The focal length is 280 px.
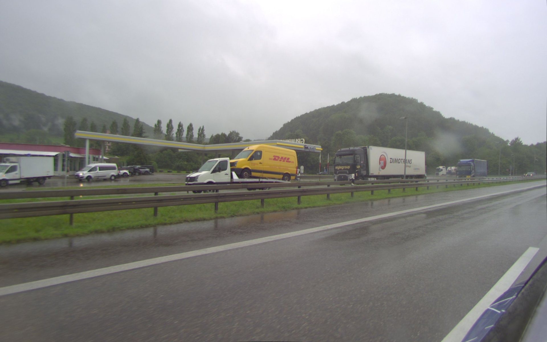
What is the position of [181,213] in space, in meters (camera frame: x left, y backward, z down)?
(2.78, -8.85, 1.36)

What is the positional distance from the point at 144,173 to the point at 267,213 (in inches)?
2242

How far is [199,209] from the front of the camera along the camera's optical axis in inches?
428

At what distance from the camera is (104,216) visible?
880cm

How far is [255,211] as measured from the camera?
9665 mm

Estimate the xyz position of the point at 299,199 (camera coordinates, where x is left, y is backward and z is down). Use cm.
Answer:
(-155, -1478, 160)

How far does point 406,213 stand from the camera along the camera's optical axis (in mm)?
9875

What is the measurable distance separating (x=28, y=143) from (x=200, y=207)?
46.5 meters

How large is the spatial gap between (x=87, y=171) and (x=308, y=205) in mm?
36071

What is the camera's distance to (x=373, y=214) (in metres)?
9.32

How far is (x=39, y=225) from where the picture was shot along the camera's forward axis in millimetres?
6466

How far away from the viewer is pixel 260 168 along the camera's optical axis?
19.6 meters

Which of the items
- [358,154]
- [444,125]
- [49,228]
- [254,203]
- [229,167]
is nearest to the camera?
[444,125]

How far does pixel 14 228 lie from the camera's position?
20.5 ft

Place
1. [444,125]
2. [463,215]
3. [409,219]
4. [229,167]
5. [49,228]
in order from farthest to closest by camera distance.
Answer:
[229,167] > [463,215] > [409,219] > [49,228] > [444,125]

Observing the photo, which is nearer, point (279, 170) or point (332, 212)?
point (332, 212)

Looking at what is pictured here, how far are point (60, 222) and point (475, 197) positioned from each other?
62.8ft

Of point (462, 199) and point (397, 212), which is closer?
point (397, 212)

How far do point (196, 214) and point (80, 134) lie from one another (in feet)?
156

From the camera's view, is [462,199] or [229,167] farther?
[229,167]

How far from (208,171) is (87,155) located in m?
39.7

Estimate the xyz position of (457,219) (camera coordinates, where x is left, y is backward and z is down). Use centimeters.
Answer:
(-576, -865, 151)

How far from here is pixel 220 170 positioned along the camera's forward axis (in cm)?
1718
